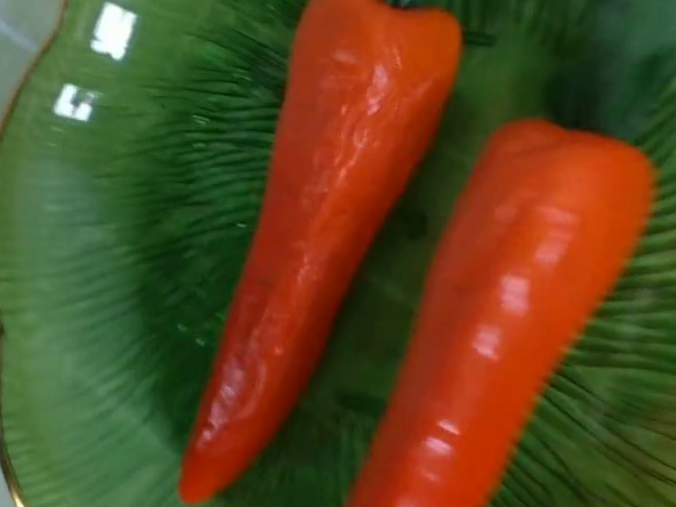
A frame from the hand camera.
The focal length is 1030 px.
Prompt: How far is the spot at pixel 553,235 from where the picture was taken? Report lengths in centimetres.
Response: 22.5

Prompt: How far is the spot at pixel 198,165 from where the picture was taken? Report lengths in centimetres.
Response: 33.8

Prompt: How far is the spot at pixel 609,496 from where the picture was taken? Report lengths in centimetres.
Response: 23.9

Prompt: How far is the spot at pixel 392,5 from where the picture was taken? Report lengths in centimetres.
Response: 28.4

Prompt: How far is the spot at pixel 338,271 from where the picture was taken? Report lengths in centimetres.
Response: 28.3

